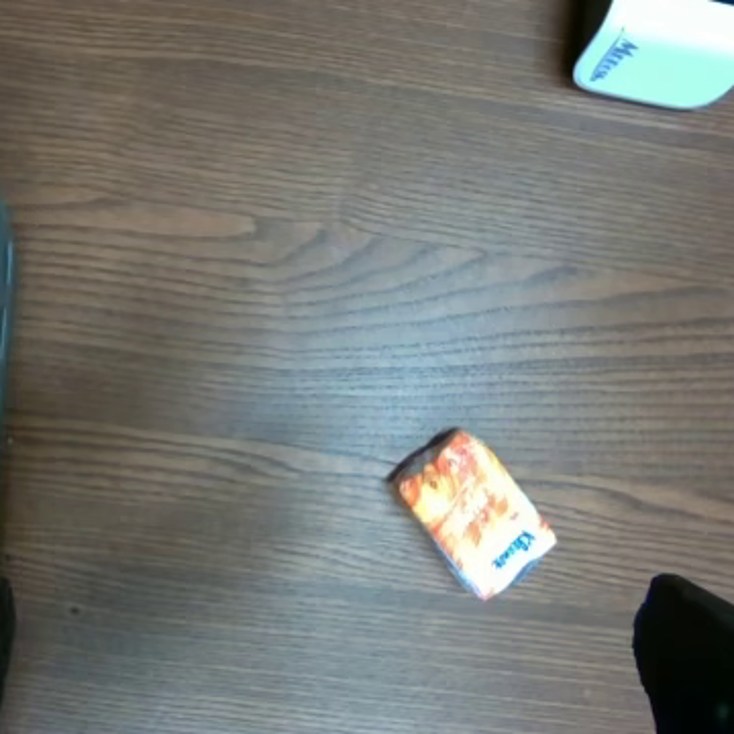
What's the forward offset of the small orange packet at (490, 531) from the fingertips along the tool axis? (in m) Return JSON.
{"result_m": 0.197}
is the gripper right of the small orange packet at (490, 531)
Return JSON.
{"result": false}
